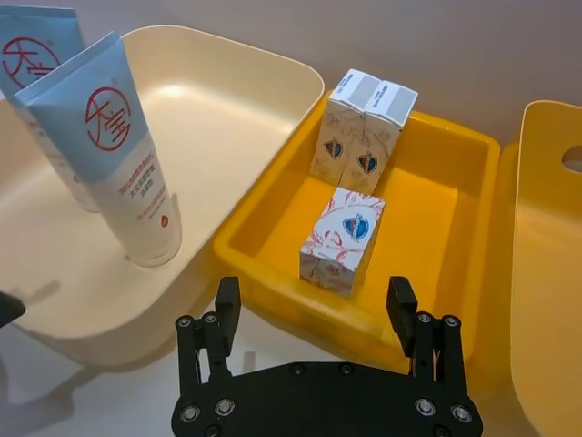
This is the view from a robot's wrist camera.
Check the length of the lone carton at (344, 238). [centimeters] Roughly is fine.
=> 7
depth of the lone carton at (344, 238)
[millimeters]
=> 217
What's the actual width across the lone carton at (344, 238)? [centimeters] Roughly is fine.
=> 4
